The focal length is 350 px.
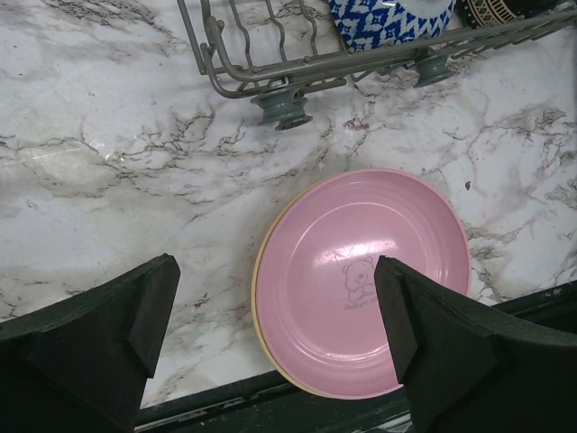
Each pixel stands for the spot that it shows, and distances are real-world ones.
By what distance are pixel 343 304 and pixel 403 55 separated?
0.205 m

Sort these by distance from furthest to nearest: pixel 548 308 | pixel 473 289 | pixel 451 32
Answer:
1. pixel 548 308
2. pixel 473 289
3. pixel 451 32

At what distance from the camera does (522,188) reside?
402 millimetres

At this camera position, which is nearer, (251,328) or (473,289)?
(251,328)

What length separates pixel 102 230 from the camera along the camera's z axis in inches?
10.16

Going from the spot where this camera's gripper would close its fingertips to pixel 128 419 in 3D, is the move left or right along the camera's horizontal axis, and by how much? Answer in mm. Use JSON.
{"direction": "left", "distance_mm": 43}

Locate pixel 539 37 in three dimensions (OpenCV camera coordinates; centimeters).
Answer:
(26.2, -19.4, 37.0)

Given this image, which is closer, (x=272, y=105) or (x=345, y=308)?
(x=272, y=105)

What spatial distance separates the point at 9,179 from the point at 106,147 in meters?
0.065

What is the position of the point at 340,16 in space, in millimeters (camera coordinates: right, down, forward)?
(40, -168, 289)

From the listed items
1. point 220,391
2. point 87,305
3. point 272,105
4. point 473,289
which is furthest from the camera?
point 473,289

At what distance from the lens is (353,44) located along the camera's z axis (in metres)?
0.298

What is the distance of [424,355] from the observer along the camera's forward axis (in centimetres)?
10.0

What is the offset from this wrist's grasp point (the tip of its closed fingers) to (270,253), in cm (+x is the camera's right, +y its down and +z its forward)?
(-0.9, 0.7, 12.9)

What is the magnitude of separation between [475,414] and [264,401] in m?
0.277

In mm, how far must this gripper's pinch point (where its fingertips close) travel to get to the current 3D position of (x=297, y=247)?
147

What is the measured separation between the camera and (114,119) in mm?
255

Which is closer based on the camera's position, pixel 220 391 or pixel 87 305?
pixel 87 305

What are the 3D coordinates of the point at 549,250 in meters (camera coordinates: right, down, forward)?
(0.314, 0.036, 0.426)

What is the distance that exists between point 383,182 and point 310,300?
0.391 feet

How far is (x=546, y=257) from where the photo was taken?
426mm

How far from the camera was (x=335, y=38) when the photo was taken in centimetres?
30.7

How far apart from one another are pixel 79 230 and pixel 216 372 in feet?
0.512

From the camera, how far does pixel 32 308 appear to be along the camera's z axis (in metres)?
0.247

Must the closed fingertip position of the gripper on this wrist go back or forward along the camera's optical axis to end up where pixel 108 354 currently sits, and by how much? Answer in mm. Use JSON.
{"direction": "back", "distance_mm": 55}

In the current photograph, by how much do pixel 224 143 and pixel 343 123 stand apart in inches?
4.31

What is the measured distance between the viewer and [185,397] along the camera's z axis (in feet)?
0.950
